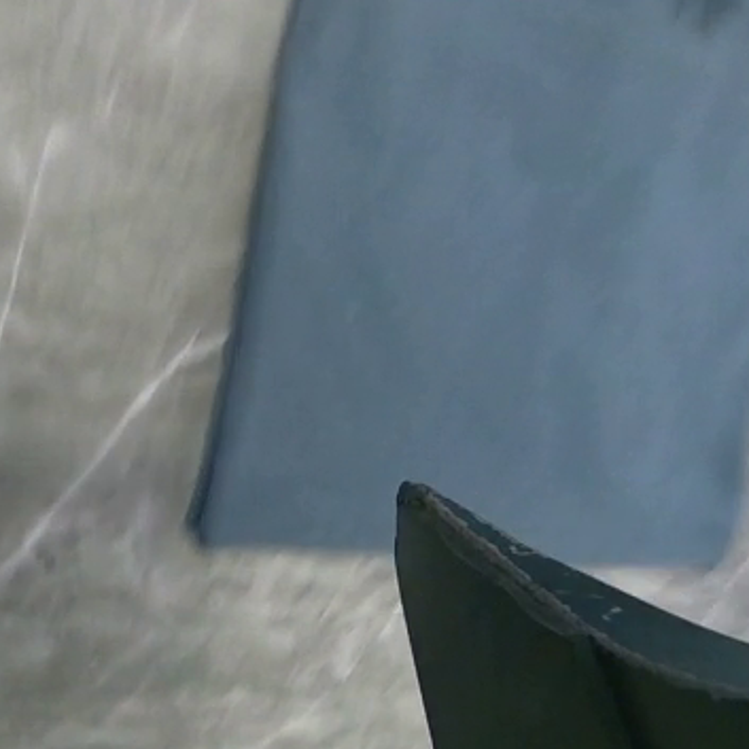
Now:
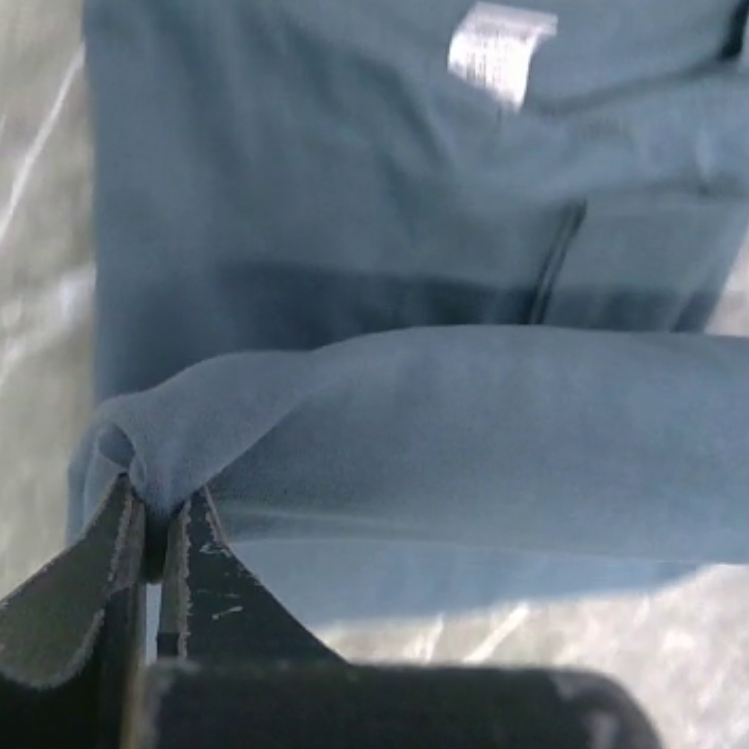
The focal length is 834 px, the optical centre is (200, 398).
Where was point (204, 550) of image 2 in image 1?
on the gripper
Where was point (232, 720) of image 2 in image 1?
on the gripper
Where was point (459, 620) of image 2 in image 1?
hidden
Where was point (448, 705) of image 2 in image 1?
on the gripper
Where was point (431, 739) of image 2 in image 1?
on the gripper
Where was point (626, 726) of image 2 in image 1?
on the gripper
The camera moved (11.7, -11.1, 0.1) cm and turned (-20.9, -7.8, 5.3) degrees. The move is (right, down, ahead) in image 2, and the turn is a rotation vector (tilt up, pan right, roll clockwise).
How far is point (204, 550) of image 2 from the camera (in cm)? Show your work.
Match in image 1: it moves with the camera, so can't triangulate
Estimated depth ≈ 10.7 cm
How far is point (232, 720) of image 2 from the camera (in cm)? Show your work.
Match in image 1: it moves with the camera, so can't triangulate
Estimated depth ≈ 3.2 cm
